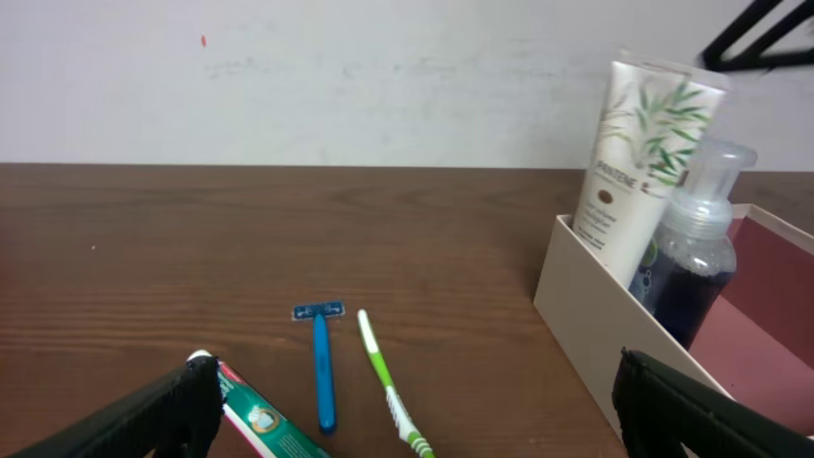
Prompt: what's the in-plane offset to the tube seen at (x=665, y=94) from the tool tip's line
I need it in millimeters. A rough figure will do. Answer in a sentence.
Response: I'd say 148 mm to the right and 38 mm up.

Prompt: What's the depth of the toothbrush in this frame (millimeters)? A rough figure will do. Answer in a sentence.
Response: The camera is 247 mm from the toothbrush.

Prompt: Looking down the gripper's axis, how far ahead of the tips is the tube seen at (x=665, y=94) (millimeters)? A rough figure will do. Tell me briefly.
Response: About 176 mm.

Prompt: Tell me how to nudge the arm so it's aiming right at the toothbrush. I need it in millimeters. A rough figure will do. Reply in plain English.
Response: Needs 1 mm to the right and 148 mm down to point at the toothbrush.

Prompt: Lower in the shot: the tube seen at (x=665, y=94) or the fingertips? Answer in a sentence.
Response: In the shot, the fingertips appear lower than the tube seen at (x=665, y=94).

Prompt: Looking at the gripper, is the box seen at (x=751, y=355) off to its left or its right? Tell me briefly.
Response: From what I can see, right.

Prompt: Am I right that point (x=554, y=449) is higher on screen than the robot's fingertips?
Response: No.

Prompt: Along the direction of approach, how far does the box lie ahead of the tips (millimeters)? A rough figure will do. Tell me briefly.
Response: Close to 179 mm.

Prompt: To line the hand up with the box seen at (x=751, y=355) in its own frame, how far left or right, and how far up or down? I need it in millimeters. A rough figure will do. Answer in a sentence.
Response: To line the gripper up with the box seen at (x=751, y=355) in its own frame, it should move 272 mm to the right and 161 mm down.

